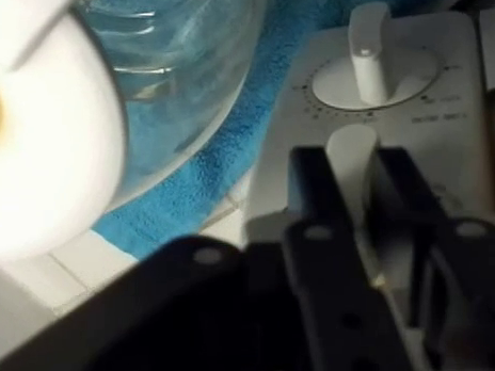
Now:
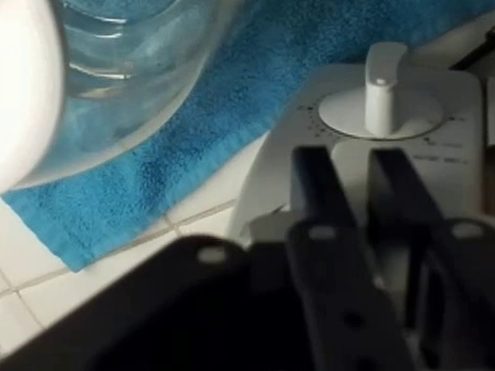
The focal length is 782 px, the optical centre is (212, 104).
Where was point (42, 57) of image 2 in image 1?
[96, 102]
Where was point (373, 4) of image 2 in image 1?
out of view
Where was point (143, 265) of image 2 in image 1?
on the gripper
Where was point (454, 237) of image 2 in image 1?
on the gripper
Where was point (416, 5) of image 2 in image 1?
out of view
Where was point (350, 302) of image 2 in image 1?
on the gripper
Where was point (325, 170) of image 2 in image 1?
on the gripper
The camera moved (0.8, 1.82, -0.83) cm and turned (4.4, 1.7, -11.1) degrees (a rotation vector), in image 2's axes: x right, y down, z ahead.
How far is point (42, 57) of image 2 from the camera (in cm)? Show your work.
In image 1: (96, 102)
Lens distortion: small
Corrected for the turn = (96, 102) rotated by (-4.4, -1.7, 11.1) degrees = (69, 137)
Disparity in y = 137 − 57 = 80 px
Pixels from centre = 137 − 104 = 33 px
Depth = (focal length × move down − pixels from centre × move ahead) / disparity = (782 × 1.82 − 33 × (-0.83)) / 80 = (1423.24 − (-27.39)) / 80 = 1450.63 / 80 = 18.1 cm
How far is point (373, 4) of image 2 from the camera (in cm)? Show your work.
In image 1: out of view, so can't triangulate
Depth by eye ≈ 29.5 cm
